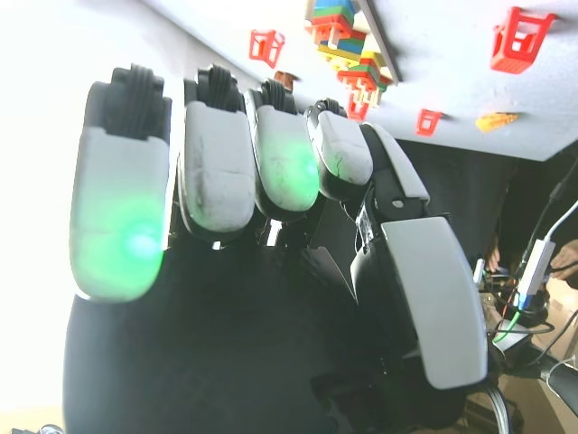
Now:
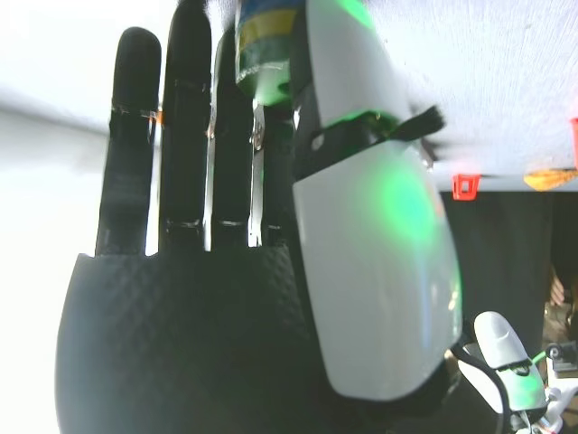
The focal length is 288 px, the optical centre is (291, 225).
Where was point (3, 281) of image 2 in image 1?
[6, 86]
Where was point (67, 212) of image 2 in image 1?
[70, 46]
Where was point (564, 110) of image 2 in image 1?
[486, 12]
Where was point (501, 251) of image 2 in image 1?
[455, 214]
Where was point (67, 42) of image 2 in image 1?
out of view
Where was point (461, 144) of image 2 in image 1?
[418, 54]
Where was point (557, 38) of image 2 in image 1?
out of view
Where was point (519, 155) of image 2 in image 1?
[467, 83]
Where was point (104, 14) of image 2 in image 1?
out of view
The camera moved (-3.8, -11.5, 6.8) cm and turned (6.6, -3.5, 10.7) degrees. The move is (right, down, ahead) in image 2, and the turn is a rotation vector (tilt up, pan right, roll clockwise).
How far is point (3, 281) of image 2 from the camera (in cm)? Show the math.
In image 1: (6, 86)
Lens distortion: too large to triangulate
Depth by eye ≈ 26.6 cm
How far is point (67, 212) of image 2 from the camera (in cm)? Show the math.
In image 1: (70, 46)
Lens distortion: too large to triangulate
Depth by eye ≈ 30.9 cm
